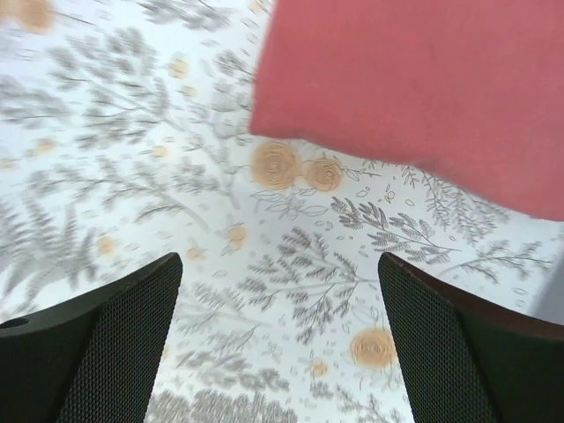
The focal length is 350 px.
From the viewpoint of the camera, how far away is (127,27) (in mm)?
266

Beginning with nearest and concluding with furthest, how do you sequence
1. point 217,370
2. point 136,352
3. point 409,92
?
1. point 136,352
2. point 409,92
3. point 217,370

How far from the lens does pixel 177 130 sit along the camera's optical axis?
0.279m

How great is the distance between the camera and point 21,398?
2.43 inches

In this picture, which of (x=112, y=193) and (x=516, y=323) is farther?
(x=112, y=193)

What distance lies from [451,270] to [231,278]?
0.614 feet

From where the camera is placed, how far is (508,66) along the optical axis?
0.850ft

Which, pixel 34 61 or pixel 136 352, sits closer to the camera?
pixel 136 352

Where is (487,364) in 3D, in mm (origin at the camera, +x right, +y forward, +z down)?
(42, 70, 30)

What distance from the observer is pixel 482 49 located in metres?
0.258

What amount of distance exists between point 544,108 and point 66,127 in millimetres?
380

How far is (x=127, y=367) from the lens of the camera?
0.098 meters

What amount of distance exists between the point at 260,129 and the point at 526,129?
0.208 meters

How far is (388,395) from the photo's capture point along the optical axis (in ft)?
1.030

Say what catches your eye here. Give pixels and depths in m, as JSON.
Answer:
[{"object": "floral cloth", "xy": [132, 141], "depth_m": 0.282}, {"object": "coral-red tee", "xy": [423, 79], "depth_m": 0.263}]

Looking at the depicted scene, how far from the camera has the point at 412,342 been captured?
4.34 inches

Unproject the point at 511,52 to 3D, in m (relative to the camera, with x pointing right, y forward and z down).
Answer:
(0.172, 0.257, -0.123)

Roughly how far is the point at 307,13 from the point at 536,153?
0.685 feet
